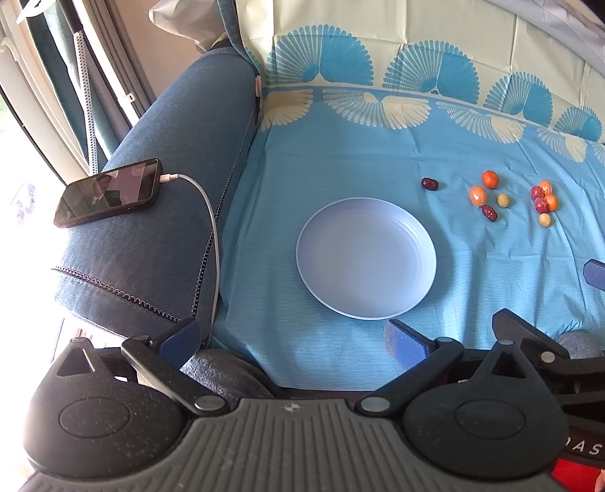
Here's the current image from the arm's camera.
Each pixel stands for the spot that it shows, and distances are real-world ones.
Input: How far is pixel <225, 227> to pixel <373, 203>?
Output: It comes to 23.1 centimeters.
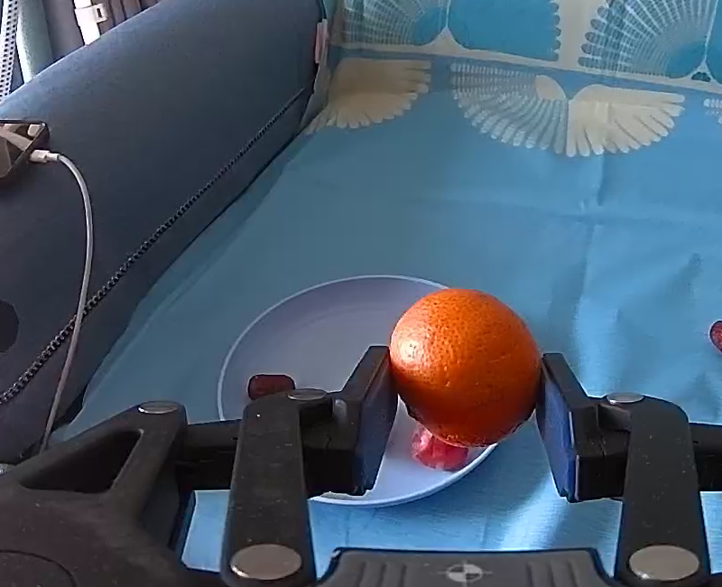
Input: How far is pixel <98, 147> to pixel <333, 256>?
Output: It comes to 21.2 centimeters.
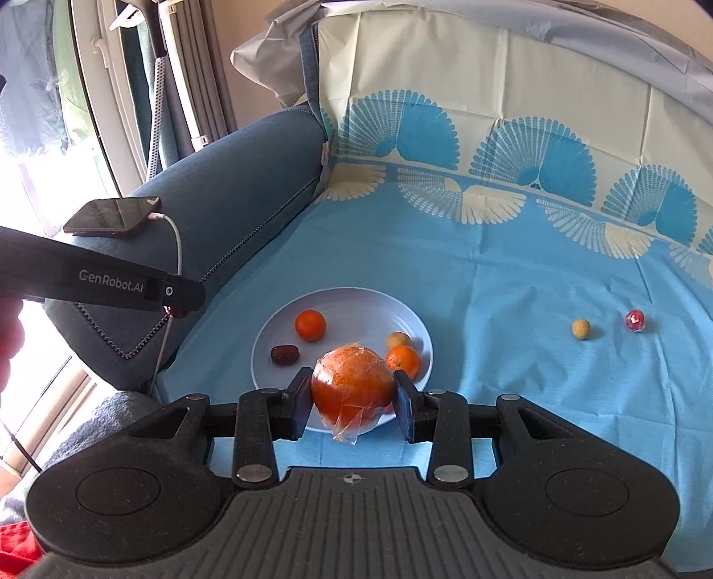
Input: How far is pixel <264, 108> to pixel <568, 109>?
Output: It comes to 87.8 centimeters.
